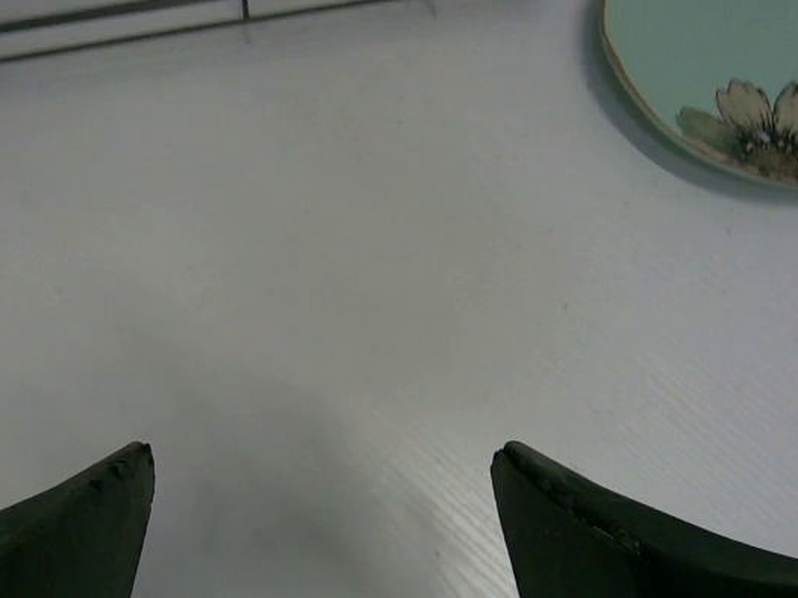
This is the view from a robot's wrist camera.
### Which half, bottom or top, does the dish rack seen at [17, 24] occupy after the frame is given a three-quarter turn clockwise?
bottom

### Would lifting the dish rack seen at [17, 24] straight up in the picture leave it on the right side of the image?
no

